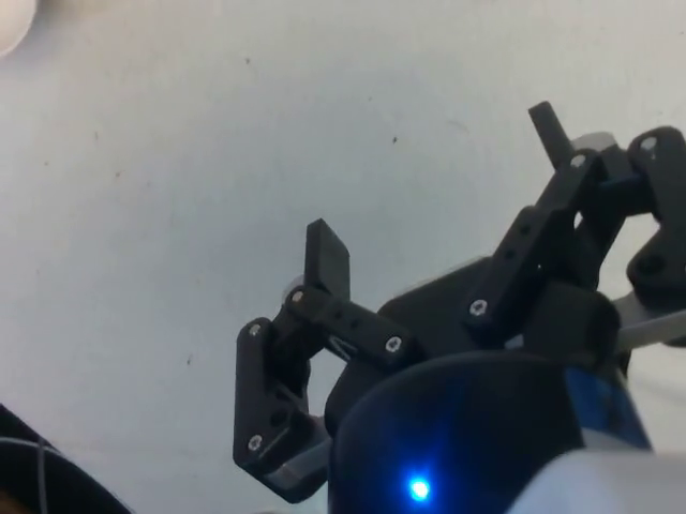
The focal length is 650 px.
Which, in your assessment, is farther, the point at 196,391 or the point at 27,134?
the point at 196,391

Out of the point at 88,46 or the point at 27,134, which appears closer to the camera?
the point at 88,46

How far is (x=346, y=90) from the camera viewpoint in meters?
0.437

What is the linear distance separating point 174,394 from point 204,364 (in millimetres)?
64

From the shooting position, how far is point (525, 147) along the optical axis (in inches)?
18.17

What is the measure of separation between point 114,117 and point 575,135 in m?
0.320

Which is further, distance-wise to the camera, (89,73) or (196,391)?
(196,391)

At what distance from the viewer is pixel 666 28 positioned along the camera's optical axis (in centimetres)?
40.2

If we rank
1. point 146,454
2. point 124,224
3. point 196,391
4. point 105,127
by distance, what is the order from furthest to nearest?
point 146,454, point 196,391, point 124,224, point 105,127

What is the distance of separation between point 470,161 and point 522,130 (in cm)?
4.1

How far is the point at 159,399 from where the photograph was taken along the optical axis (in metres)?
0.682

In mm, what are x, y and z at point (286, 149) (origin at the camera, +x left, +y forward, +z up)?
(42, 470, 86)

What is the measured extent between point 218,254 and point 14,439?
392mm

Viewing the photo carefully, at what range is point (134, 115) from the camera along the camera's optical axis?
454 millimetres

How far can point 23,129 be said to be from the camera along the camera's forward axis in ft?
1.525

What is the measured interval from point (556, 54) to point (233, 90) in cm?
21.1

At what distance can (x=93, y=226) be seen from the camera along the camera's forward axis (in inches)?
20.61

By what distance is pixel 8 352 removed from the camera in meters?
0.636

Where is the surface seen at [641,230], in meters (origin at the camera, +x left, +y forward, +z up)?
(-0.230, 0.510, 0.029)

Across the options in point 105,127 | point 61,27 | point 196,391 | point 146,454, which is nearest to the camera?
point 61,27

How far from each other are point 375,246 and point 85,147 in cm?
23.0

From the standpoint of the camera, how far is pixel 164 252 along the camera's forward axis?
0.540m

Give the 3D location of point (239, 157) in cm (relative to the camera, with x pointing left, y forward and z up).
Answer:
(7.7, 47.6, 8.1)
